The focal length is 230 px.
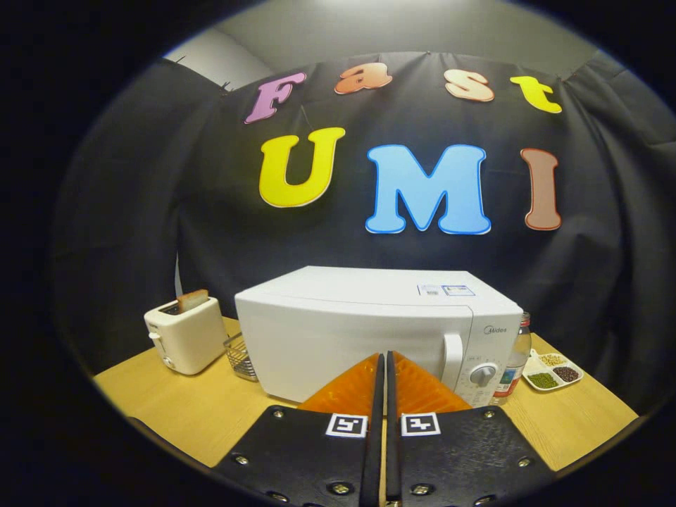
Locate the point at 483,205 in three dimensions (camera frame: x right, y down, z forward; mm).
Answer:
(376, -154, 511)

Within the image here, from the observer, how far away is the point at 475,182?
1.688ft

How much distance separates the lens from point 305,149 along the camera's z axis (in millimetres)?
689

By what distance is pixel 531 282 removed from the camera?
1.556 feet

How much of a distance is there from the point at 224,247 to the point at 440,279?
0.73 meters

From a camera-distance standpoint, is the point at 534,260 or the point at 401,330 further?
the point at 534,260

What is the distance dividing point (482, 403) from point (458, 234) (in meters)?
0.46

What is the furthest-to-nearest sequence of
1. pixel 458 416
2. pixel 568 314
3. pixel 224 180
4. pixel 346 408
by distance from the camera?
pixel 224 180
pixel 568 314
pixel 346 408
pixel 458 416

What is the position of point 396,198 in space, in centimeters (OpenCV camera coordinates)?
(15.1, -17.1, 59.2)

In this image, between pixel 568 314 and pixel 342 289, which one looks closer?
pixel 342 289

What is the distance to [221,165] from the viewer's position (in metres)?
0.79

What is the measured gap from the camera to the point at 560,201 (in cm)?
42.6

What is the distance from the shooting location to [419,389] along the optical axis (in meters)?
0.09

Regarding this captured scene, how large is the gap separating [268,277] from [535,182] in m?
0.90

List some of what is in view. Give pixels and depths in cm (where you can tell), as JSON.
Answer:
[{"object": "wooden table", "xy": [178, 408]}, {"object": "small wire basket", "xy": [240, 358]}, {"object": "round dial", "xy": [483, 374], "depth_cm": 21.3}, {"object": "white toaster", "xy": [184, 336]}, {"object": "vertical white handle", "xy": [451, 359], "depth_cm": 20.5}, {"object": "bottle", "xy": [517, 359], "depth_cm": 22.9}]

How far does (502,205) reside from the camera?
49.4 centimetres

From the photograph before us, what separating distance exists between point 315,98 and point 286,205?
517 millimetres

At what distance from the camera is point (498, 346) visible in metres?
0.21
